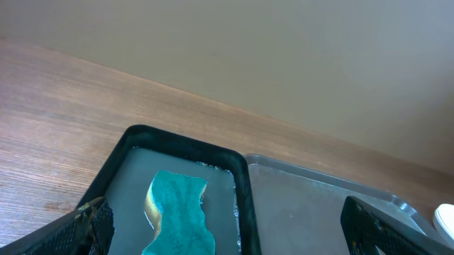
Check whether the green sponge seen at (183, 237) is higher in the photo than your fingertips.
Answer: no
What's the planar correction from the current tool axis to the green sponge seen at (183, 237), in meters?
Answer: 0.043 to the left and 0.125 down
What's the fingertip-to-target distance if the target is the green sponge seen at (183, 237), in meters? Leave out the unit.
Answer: 0.156
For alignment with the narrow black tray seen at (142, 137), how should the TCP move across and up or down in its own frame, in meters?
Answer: 0.129 to the left and 0.095 down
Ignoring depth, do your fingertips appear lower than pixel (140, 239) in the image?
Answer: no
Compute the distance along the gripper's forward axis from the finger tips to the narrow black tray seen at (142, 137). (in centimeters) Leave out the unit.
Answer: 23.8
